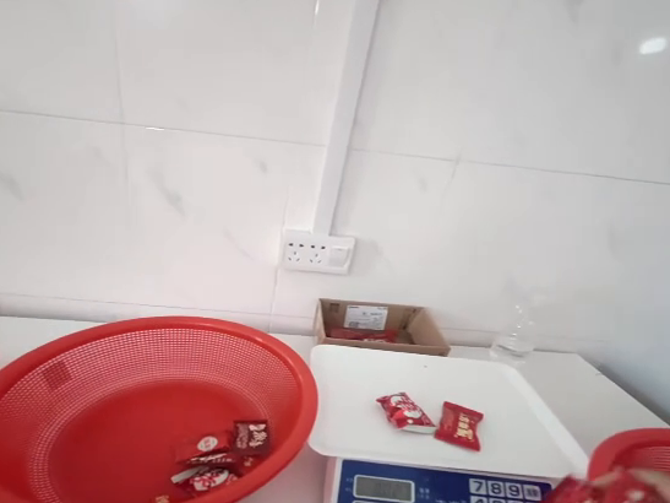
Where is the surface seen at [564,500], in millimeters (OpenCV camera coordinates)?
(162, 234, 267)

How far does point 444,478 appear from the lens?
375 mm

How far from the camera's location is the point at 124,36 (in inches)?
20.55

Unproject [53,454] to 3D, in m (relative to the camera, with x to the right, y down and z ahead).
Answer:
(-0.318, 0.304, 0.389)

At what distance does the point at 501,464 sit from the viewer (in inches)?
15.41

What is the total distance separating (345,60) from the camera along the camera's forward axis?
540mm

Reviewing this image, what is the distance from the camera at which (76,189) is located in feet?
1.962

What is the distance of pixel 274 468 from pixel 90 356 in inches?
11.80

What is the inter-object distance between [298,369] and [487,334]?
17.16 inches

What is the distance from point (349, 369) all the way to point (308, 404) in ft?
0.368

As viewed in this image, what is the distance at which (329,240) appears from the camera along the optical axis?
643mm

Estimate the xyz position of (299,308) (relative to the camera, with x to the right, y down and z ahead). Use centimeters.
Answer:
(-6.8, 14.5, 71.6)

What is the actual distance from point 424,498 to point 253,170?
23.11 inches

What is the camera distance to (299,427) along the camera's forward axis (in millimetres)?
369

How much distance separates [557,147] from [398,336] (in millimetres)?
487

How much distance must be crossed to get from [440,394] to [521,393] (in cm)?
10.9

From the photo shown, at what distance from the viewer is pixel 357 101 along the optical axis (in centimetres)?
56.7

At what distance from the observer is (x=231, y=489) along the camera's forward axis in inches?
11.19
